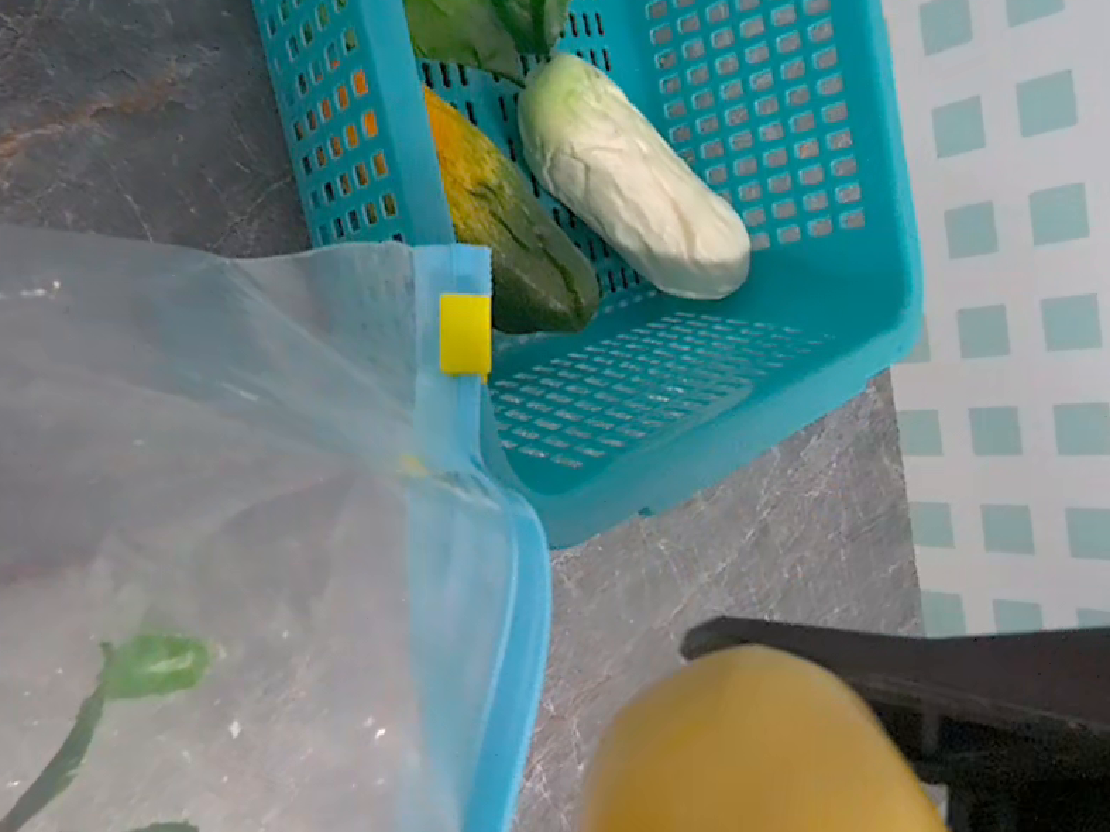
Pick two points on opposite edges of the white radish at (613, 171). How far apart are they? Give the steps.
Real size ≈ 12.4 cm
Edge pixels: (529, 82), (731, 294)
Apparent size = √((731 − 529)² + (294 − 82)²) = 293 px
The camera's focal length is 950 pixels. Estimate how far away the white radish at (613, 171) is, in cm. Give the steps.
Distance from the camera = focal length × real size ÷ apparent size = 950 × 12.4 ÷ 293 = 40.2 cm
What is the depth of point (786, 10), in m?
0.403
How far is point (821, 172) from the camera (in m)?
0.407
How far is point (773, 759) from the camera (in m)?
0.113
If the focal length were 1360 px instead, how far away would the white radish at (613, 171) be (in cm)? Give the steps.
Distance from the camera = focal length × real size ÷ apparent size = 1360 × 12.4 ÷ 293 = 57.6 cm
